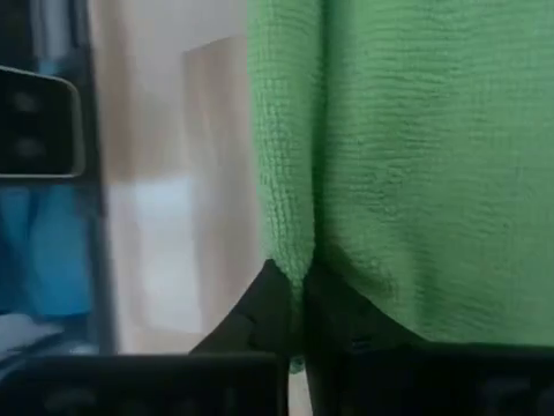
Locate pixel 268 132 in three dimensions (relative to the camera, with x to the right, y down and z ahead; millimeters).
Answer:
(-2, -19, 94)

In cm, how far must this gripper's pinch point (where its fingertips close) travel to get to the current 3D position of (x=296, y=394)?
4.7

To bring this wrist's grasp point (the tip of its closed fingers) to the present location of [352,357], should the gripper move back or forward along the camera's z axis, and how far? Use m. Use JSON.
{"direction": "back", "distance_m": 0.051}

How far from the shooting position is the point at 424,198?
0.10 metres

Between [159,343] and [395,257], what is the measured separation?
112 millimetres

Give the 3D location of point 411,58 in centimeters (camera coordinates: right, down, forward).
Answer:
(3.2, -3.6, 9.3)

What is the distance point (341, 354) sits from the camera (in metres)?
0.06

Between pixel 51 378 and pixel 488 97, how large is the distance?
98mm

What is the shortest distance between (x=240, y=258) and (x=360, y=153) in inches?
2.34

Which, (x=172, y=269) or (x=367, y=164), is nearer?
(x=367, y=164)

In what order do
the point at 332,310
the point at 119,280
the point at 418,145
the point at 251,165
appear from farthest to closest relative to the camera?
the point at 119,280
the point at 251,165
the point at 418,145
the point at 332,310

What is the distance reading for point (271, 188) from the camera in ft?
0.31

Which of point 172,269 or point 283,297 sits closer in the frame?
point 283,297

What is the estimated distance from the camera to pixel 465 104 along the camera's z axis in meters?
0.09

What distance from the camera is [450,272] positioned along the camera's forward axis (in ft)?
0.32

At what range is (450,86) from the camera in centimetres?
9.2

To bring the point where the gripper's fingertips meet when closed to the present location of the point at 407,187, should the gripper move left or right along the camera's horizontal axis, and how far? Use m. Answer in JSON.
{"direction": "right", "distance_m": 0.031}

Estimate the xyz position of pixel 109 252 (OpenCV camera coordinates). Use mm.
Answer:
(-77, 20, 166)

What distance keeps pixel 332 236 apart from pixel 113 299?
0.378 ft

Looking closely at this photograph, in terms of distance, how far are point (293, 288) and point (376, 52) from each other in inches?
2.43

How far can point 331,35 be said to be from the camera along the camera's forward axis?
10.3 cm

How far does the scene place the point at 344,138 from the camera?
10.1cm

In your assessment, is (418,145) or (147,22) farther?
(147,22)

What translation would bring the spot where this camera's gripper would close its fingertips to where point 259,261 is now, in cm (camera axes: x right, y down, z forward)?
(-0.8, 0.0, 2.2)

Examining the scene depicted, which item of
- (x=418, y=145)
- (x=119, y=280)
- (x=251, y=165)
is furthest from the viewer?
(x=119, y=280)

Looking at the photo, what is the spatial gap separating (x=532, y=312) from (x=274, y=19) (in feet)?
0.30

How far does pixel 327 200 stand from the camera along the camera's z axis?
0.337ft
